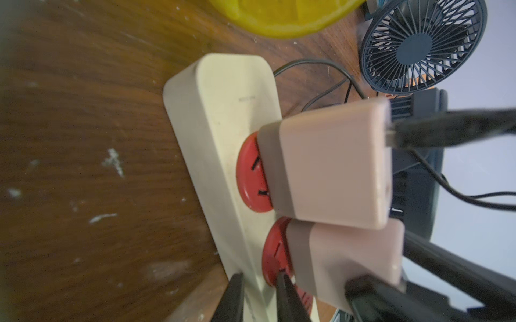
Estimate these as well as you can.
Work out how far the cream power strip seen at (223, 111) is from the camera's viewpoint. (in millimeters) A rough figure will do. Answer in JSON. -> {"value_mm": 75}
Camera view: the black USB plug seen at (435, 131) left or right of the gripper? Answer in JSON. -> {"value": "right"}
Is the cream power strip seen at (223, 111) left or right of the robot hand? Answer in JSON. -> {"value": "left"}
what is distance of the black USB plug seen at (435, 131) to the camera
(in millimeters) A rough figure will do. Answer in JSON. -> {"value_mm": 56}
